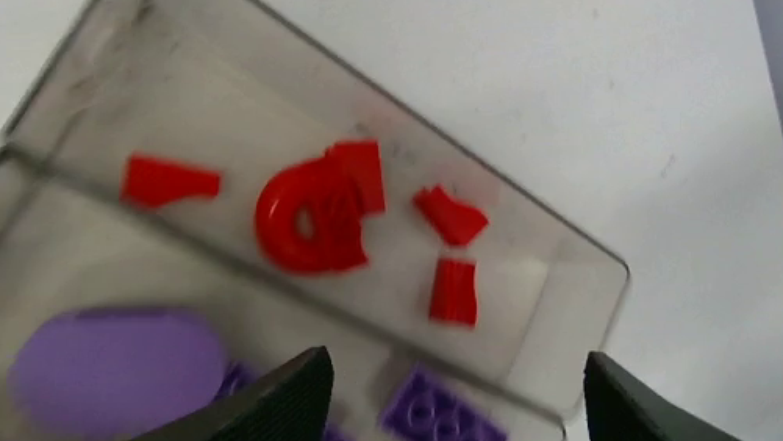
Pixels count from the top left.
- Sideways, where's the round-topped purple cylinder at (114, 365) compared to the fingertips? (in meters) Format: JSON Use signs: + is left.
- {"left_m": 0.11}
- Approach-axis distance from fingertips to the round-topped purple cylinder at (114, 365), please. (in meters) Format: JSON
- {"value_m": 0.02}
